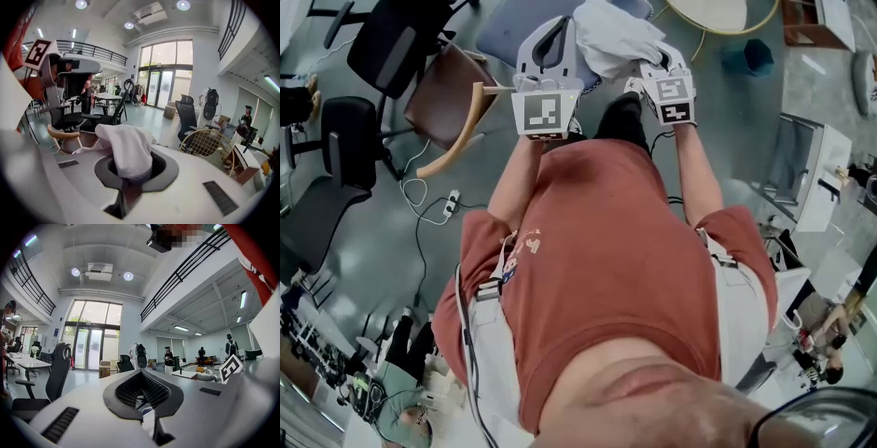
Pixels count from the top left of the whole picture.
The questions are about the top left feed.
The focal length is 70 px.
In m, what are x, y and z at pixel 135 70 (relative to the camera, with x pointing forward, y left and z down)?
(4.495, 0.310, -2.993)

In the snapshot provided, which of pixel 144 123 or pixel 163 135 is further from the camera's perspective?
pixel 144 123

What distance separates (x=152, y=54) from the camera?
12.200 feet

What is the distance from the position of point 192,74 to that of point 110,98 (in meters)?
3.78

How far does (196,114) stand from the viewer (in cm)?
187.0

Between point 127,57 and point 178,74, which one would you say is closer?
point 178,74

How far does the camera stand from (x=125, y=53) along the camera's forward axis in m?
4.57

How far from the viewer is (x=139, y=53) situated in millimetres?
4120

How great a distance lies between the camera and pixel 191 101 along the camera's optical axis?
1070 millimetres

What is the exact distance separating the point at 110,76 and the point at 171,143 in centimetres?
756.9

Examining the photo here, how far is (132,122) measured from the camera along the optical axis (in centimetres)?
232.3

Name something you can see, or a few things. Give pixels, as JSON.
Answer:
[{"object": "white clothing", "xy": [127, 151]}, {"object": "brown chair", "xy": [66, 134]}]

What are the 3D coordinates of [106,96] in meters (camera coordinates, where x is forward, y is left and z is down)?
(1.837, 1.022, -0.439)

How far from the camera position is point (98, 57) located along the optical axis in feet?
10.90

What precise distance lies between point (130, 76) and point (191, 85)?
4.24 metres

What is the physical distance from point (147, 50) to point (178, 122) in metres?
5.33

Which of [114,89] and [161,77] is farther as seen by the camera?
[161,77]

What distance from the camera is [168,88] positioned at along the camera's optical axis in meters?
3.64
